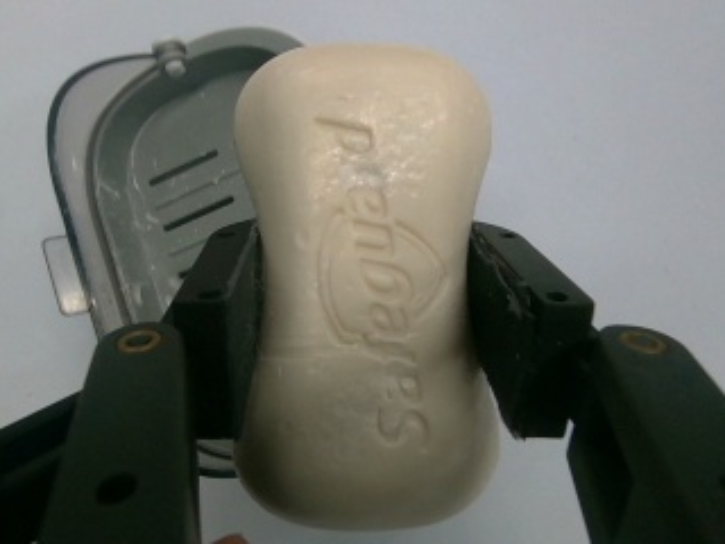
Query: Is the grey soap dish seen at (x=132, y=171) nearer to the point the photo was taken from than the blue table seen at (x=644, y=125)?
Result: Yes.
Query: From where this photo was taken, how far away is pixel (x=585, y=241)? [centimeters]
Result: 19.9cm.
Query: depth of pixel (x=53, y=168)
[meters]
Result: 0.137m.
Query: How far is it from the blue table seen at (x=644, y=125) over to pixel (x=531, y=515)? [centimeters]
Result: 16.1cm.
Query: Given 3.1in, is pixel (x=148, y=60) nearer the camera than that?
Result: No.
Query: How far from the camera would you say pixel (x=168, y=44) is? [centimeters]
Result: 14.1cm.
